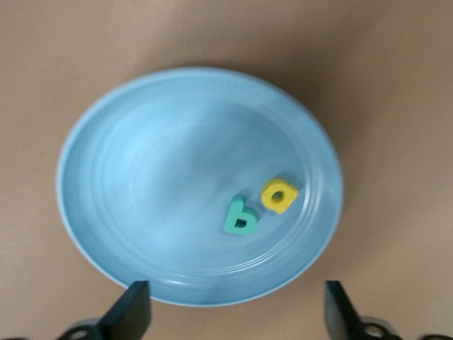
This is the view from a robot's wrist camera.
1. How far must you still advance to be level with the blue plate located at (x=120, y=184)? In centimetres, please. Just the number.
6
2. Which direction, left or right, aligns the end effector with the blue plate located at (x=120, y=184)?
left
